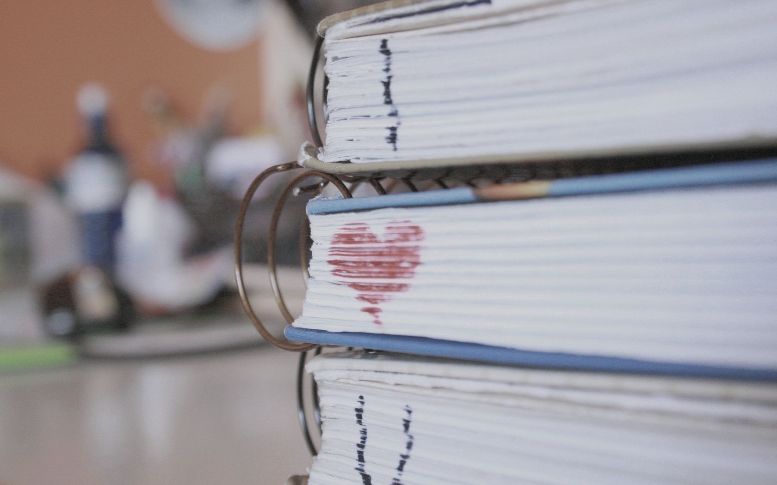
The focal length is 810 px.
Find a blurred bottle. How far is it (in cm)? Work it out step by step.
Location: (95, 223)
Opposite edges: (88, 328), (99, 86)
Span in the image = sqrt((99 - 88)^2 + (328 - 86)^2) = 242 px
Actual span: about 23.0 cm
Depth = focal length * actual span / span in the image = 810 * 23.0 / 242 = 77.0 cm
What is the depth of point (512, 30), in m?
0.207
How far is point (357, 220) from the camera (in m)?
0.226
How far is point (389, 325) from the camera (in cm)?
22.3
